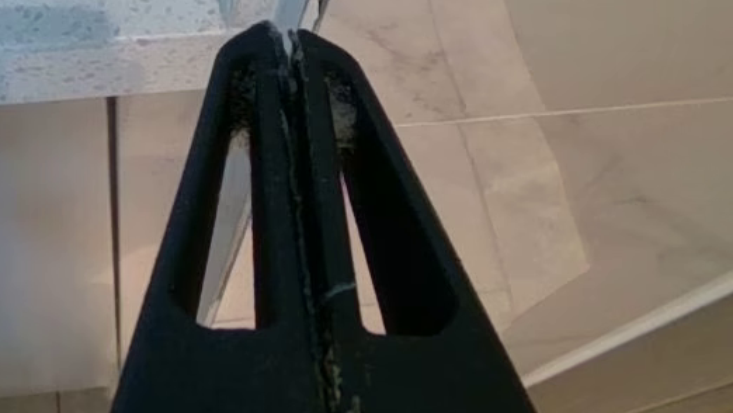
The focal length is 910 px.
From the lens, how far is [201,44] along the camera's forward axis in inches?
11.90

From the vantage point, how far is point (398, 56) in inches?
11.91

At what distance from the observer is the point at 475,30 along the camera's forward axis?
295 mm

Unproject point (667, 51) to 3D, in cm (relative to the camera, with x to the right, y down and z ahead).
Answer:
(10.1, -5.4, 33.0)

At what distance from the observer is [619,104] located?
0.372 metres

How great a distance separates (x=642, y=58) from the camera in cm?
33.3

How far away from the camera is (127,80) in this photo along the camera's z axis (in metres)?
0.303

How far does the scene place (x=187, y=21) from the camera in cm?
29.9

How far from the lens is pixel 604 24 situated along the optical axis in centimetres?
30.5

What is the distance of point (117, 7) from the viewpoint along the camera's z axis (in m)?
0.294
